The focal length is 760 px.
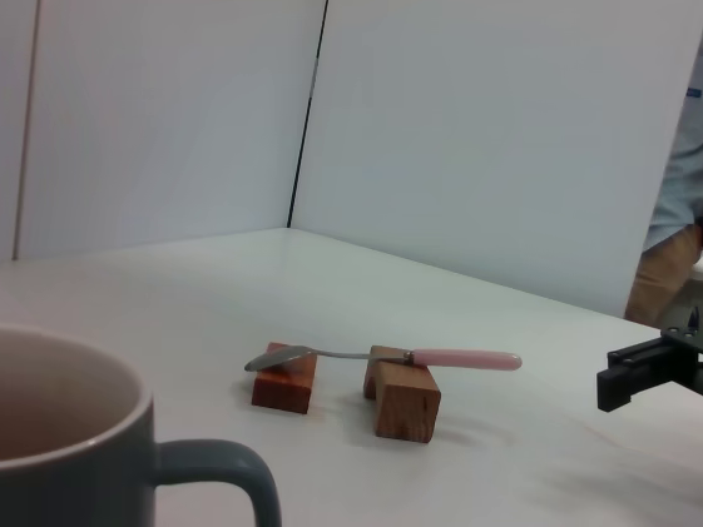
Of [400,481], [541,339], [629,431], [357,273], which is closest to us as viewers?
[400,481]

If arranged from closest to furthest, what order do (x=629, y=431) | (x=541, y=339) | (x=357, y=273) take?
(x=629, y=431), (x=541, y=339), (x=357, y=273)

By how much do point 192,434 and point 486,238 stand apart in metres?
0.533

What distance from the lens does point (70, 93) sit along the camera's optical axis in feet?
1.858

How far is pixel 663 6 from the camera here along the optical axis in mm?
730

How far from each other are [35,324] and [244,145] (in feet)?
1.215

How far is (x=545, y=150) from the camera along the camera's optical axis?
0.791m

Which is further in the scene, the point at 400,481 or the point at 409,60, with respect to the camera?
the point at 409,60

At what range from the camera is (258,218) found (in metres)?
0.852

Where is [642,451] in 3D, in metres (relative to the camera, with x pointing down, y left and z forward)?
(0.107, -0.165, 0.436)

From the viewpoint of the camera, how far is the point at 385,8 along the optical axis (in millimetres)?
833

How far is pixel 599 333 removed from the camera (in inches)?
27.11

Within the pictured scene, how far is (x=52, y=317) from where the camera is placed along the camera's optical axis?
1.558 feet

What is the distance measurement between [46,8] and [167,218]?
0.752ft

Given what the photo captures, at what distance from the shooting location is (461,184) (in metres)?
0.831

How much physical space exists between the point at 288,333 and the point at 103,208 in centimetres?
21.4

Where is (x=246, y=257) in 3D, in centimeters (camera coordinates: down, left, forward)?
(-0.6, 10.0, 72.8)

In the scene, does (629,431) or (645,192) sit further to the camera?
(645,192)

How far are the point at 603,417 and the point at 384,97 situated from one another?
1.574ft

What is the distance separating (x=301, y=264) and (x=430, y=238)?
180 mm

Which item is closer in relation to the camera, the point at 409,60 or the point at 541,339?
the point at 541,339

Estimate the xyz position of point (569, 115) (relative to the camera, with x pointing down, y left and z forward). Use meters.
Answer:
(-0.150, -0.220, 0.776)

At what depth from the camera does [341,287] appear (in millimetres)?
682
